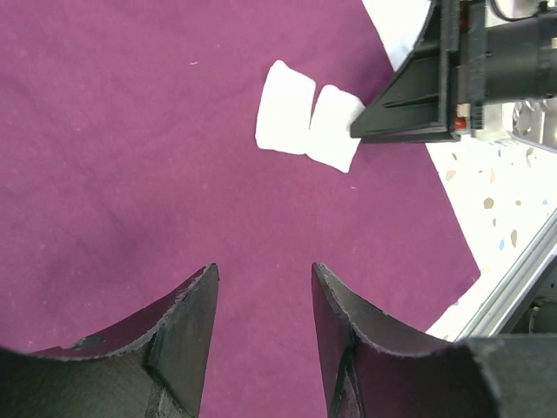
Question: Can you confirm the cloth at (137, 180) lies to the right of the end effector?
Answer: No.

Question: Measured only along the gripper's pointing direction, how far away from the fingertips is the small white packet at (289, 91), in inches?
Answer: 7.5 in or so.

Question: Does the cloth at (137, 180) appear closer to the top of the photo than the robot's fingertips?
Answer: Yes.

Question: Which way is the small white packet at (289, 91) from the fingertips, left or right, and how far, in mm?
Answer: Probably 14 mm right.

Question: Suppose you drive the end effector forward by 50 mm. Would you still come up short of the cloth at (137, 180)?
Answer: Yes.

